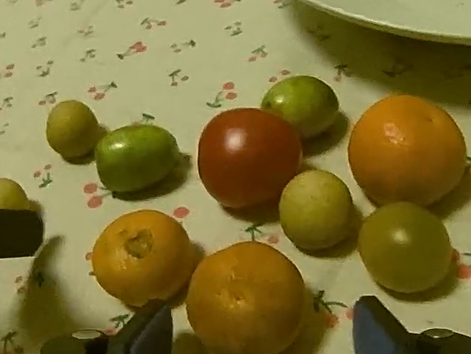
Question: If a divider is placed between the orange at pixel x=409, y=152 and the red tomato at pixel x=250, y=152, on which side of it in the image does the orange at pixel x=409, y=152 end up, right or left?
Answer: right

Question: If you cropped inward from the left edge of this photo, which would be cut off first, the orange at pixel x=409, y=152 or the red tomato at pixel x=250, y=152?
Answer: the red tomato

